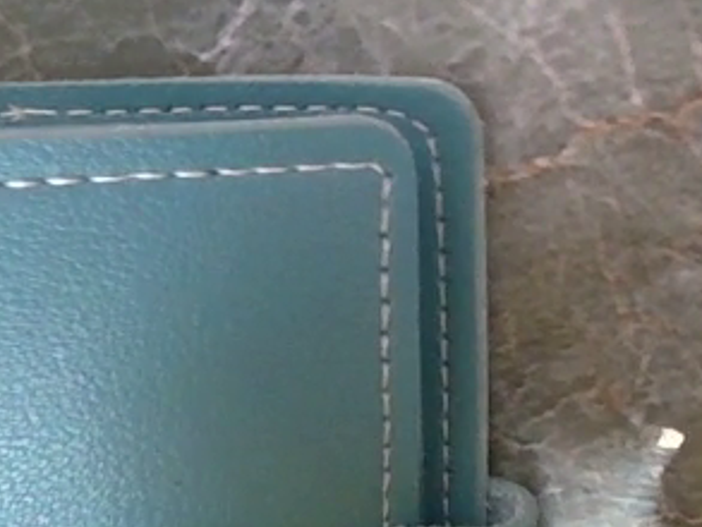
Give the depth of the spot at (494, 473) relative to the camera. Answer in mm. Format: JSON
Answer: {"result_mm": 98}
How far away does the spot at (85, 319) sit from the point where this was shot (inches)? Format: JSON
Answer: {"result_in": 3.4}
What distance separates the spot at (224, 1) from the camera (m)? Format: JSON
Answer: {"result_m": 0.090}
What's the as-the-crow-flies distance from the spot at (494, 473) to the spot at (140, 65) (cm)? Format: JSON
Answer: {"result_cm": 5.5}
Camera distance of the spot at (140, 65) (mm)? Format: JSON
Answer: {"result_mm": 97}
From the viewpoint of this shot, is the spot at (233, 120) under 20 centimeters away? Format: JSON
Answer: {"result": true}
